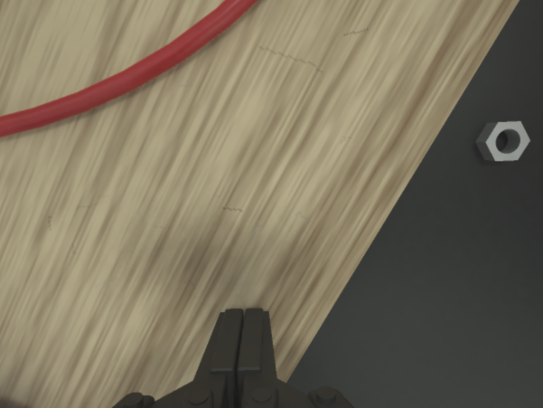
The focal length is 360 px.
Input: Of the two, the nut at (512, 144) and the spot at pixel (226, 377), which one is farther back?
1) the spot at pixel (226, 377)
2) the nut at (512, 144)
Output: 2
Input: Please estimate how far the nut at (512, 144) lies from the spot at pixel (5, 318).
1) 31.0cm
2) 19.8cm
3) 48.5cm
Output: 2
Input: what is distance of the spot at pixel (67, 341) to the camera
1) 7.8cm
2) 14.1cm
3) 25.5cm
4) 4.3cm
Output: 2
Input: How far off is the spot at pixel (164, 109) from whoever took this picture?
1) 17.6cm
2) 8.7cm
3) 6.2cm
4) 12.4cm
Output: 4
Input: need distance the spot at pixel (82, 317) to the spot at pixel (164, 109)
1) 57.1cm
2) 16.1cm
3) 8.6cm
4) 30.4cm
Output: 3
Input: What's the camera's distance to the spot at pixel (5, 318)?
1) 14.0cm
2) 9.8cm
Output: 1
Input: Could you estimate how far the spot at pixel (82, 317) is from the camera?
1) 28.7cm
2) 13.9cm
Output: 2
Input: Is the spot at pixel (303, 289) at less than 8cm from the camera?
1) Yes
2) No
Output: 2
